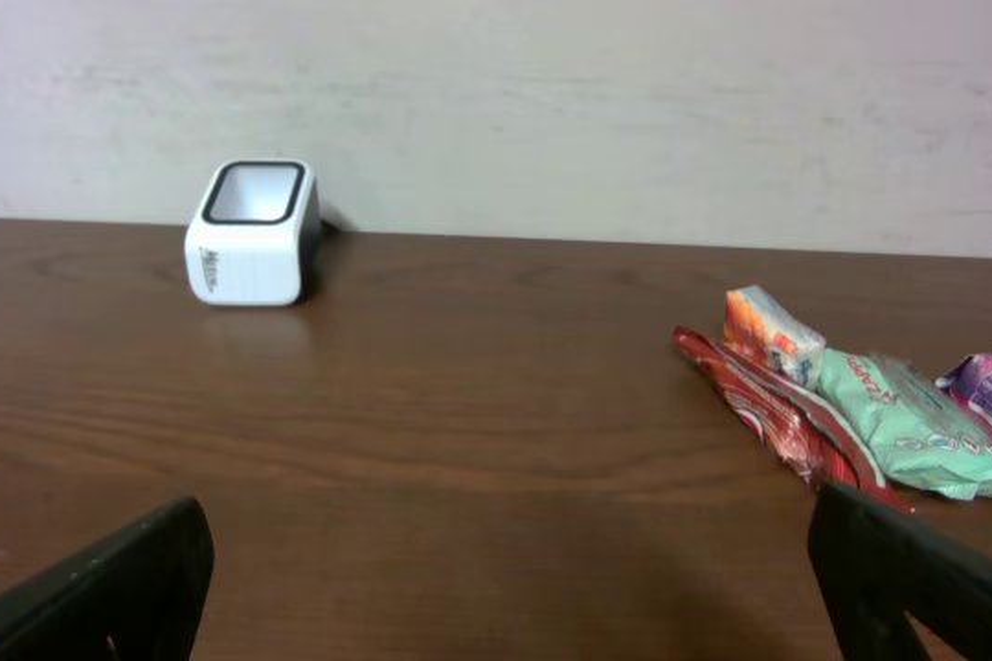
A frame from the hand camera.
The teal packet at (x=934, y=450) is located 31 cm from the end effector's fingertips.
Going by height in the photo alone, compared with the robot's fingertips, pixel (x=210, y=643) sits lower.
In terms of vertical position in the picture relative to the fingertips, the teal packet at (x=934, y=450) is further up.
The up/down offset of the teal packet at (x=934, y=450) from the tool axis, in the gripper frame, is 11 cm down.
